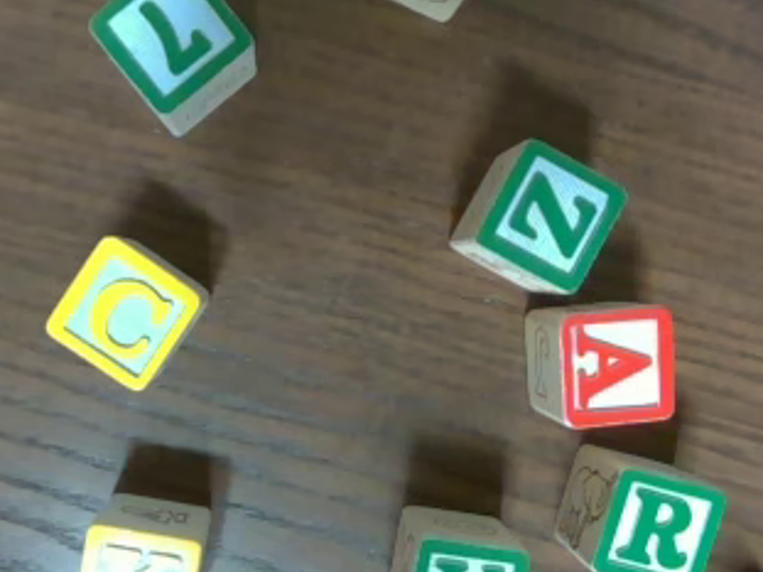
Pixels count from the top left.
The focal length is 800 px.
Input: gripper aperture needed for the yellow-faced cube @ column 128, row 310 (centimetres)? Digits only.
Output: 3.0
